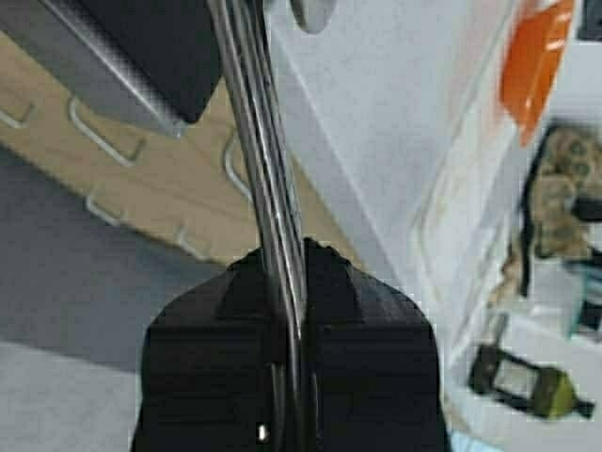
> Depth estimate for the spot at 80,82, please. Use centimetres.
About 22.5 centimetres.
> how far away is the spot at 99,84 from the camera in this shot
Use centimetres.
About 21.7 centimetres.
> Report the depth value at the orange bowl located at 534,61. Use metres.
About 0.676 metres.
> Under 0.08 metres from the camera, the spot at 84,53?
No.
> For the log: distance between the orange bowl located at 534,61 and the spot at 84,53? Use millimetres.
About 598 millimetres.
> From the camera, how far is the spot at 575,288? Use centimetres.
About 148.6 centimetres.
